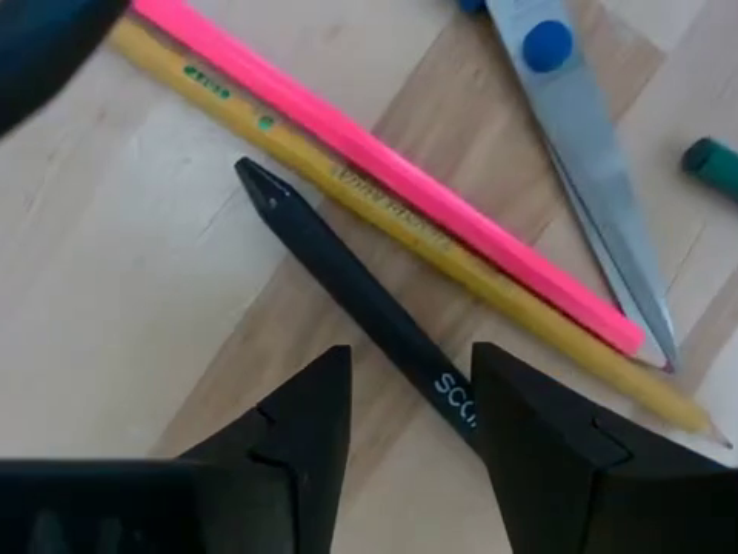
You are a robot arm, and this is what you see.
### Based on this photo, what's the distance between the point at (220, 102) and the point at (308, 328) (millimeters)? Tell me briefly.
That's roughly 54mm.

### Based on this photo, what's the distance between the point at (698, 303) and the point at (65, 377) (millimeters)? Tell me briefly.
That's roughly 152mm.

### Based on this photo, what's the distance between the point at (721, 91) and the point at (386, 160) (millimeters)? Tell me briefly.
That's roughly 83mm.

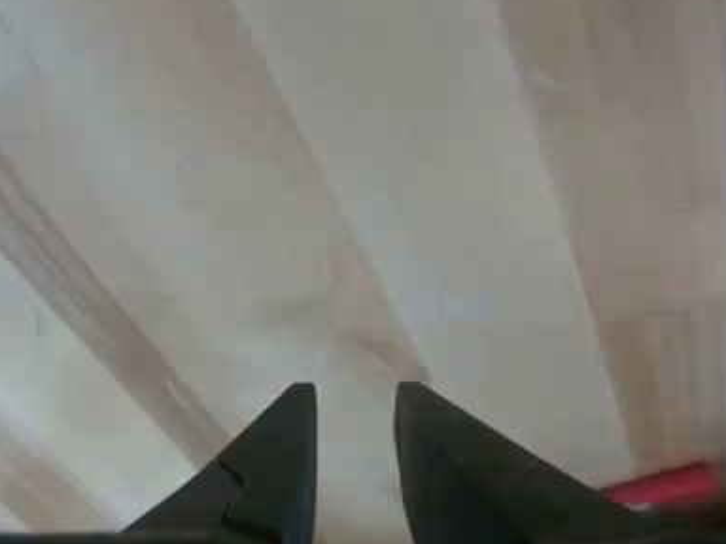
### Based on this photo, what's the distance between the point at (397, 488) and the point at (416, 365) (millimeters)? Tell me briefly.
That's roughly 56mm.

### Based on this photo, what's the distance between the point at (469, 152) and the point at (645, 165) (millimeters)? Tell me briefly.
That's roughly 36mm.

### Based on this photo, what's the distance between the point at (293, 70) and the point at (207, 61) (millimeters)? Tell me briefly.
That's roughly 18mm.

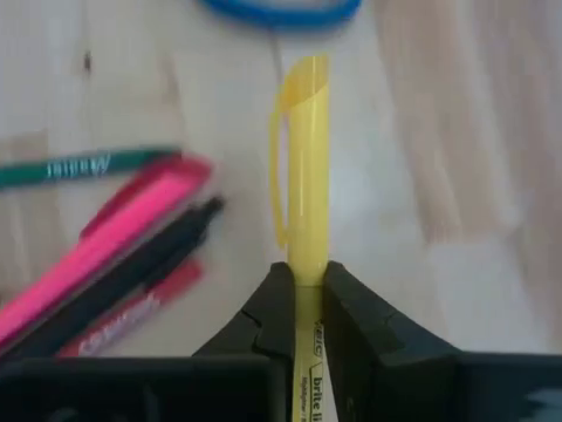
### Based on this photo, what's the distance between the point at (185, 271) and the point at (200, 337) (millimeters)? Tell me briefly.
That's roughly 26mm.

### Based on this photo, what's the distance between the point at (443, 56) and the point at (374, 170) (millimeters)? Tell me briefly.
That's roughly 61mm.

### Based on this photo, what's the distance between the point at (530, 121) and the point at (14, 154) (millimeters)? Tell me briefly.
That's roughly 214mm.

